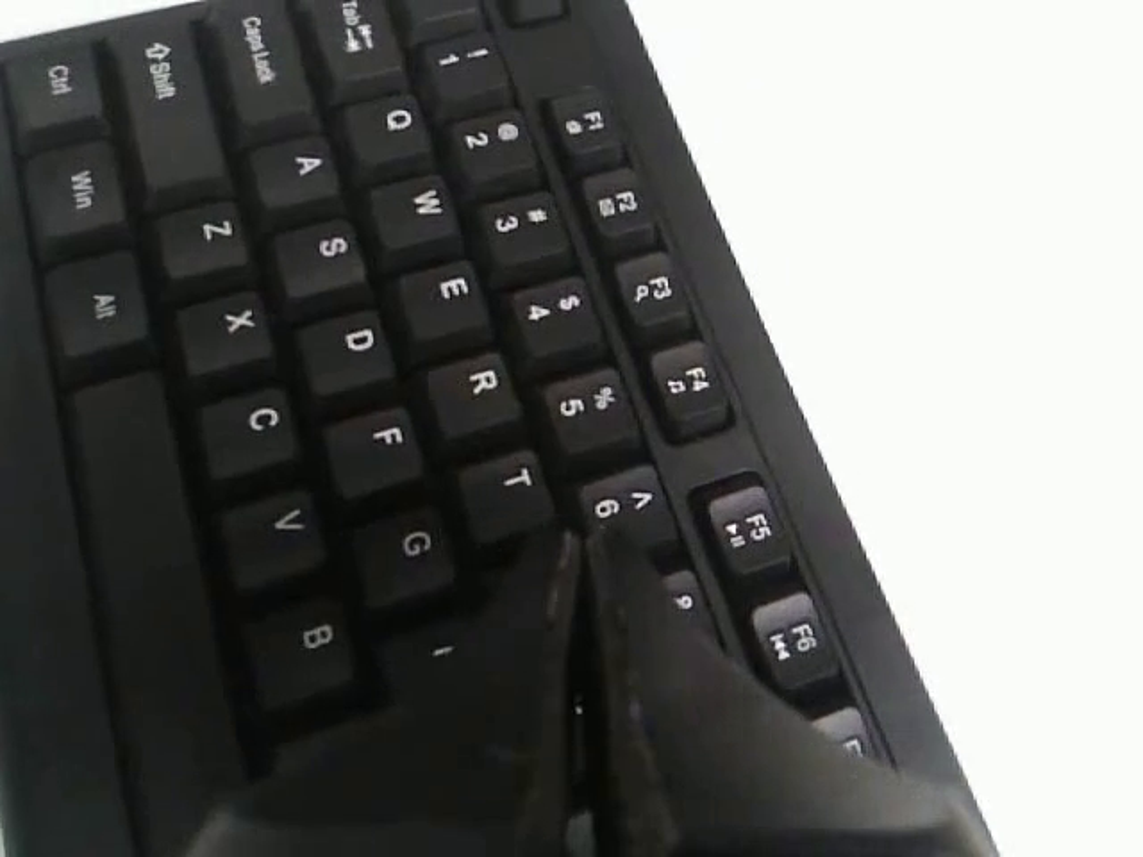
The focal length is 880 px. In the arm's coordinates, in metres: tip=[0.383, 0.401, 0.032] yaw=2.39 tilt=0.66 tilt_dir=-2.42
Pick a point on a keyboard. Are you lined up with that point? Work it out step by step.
Keyboard: at (379, 299)
Spot straight below the gripper: (565, 643)
Error right in the image: about -0.035 m
Error up in the image: about 0.061 m
Image right, in the arm's axes = (cos(yaw), sin(yaw)) = (cos(2.39), sin(2.39)) = (-0.731, 0.683)
Image up, in the arm's axes = (-sin(yaw), cos(yaw)) = (-0.683, -0.731)
Move = error right * image right + error up * image up = -0.035 * (-0.731, 0.683) + 0.061 * (-0.683, -0.731) = (-0.016, -0.068) m
New position = tip + move = (0.383, 0.401) + (-0.016, -0.068) = (0.367, 0.333) m
Distance to move = sqrt((-0.016)^2 + (-0.068)^2) = 0.070 m
Lined up (within 0.02 m)? 0.070 >= 0.02, so no
